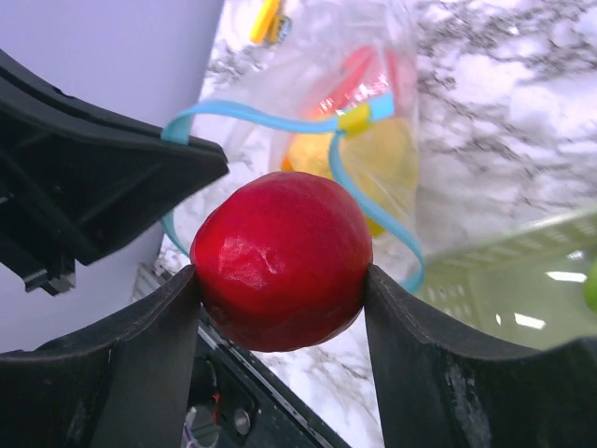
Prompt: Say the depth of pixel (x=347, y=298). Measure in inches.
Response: 5.0 in

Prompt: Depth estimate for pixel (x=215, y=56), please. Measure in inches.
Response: 23.2 in

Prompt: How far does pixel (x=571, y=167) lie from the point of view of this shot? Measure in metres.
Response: 0.255 m

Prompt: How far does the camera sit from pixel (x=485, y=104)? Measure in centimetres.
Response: 29.9 cm

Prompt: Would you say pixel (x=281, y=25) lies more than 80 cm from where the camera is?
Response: no

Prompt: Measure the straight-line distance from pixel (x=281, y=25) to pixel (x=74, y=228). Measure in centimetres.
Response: 41.9 cm

